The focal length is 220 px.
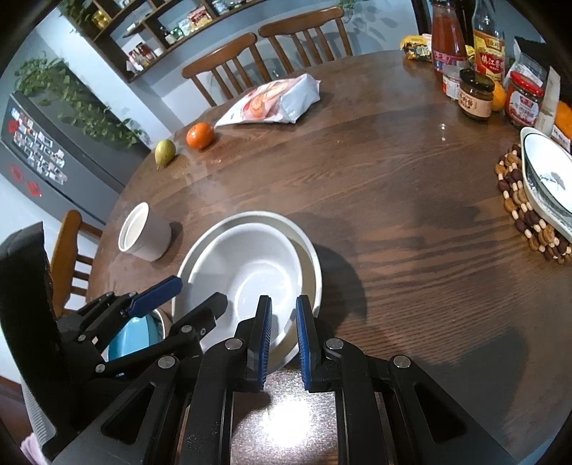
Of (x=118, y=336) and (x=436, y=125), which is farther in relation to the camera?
(x=118, y=336)

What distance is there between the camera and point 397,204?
20.3 cm

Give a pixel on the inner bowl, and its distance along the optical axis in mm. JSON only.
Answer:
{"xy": [250, 265], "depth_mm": 188}

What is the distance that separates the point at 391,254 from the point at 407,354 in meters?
0.09

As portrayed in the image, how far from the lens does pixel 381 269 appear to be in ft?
0.60

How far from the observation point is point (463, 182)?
17.8 centimetres

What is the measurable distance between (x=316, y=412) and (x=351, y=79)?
53.7 cm

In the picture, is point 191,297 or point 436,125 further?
point 436,125

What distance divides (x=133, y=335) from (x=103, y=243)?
0.41m

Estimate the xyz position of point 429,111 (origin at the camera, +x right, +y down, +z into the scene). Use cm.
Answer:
(22.5, -20.6, 23.7)

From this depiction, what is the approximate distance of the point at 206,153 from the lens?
40.7 centimetres

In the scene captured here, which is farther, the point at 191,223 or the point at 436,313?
the point at 191,223

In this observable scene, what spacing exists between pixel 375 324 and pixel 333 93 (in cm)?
39.7

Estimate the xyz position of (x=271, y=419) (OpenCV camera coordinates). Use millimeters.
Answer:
(-12, 161, 157)

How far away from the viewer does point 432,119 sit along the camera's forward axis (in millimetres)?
229

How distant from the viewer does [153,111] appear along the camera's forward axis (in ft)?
3.39

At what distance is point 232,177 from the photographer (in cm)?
32.8

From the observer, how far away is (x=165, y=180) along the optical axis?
17.21 inches
